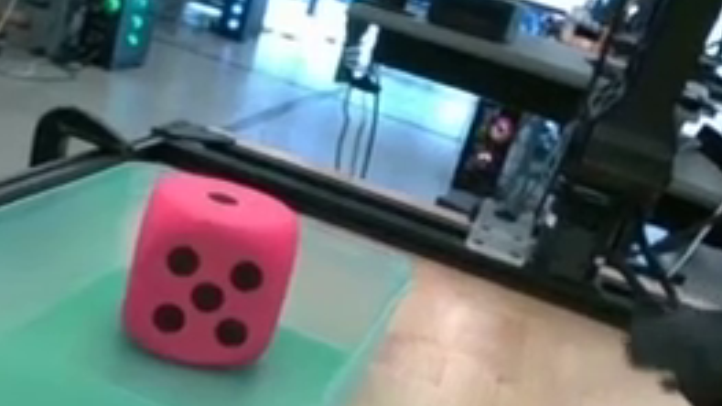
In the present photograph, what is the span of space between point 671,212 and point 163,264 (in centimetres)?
91.3

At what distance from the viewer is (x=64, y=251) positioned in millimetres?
489

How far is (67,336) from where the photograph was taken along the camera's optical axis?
1.495 ft

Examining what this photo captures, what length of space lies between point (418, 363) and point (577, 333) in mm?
208

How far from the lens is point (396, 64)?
132.4 cm

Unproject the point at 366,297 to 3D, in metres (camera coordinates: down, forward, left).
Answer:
(0.059, 0.546, -0.002)

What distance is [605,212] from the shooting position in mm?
772

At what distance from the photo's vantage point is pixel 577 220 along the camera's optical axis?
77.8 cm

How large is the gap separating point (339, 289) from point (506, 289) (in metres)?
0.271

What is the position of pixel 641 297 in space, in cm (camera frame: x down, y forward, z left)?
(8.2, 76.3, -23.3)

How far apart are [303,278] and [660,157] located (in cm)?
32.3

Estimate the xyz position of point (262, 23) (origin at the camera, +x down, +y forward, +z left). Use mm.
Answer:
(-874, 4512, 500)

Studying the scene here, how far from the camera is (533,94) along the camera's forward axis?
1259mm

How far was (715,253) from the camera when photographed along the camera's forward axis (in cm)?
119.8

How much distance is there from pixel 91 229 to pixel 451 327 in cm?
27.5

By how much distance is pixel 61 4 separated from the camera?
13.821 ft

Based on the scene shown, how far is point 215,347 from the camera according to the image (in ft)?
1.496

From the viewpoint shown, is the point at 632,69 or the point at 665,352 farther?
the point at 632,69

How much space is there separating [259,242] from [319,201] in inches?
14.73

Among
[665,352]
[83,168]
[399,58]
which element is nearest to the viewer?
[665,352]

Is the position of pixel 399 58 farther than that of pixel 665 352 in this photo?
Yes

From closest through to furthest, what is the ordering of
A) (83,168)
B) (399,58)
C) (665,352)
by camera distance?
(665,352) → (83,168) → (399,58)
